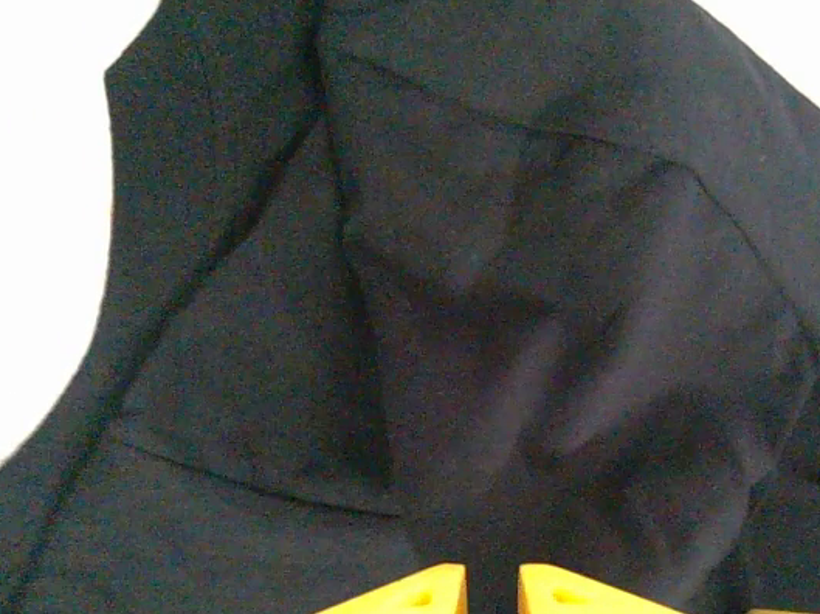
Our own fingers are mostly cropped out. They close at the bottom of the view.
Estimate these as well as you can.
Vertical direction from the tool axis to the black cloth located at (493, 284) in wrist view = up
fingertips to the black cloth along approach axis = 0.10 metres
